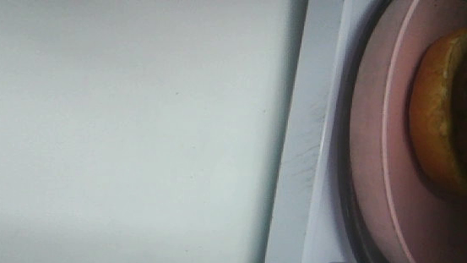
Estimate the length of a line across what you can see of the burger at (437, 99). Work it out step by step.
Actual size ≈ 9.4 cm
Endpoints: (437, 40), (437, 185)
Size in the image = 185 - 40 = 145 px
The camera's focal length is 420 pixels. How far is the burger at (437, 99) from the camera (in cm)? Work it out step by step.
Distance from the camera = focal length × actual size / size in the image = 420 × 9.4 / 145 = 27.2 cm
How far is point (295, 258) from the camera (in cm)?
24.1
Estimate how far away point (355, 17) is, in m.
0.262
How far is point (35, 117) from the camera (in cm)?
19.3
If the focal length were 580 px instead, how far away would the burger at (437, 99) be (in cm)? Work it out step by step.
Distance from the camera = focal length × actual size / size in the image = 580 × 9.4 / 145 = 37.6 cm
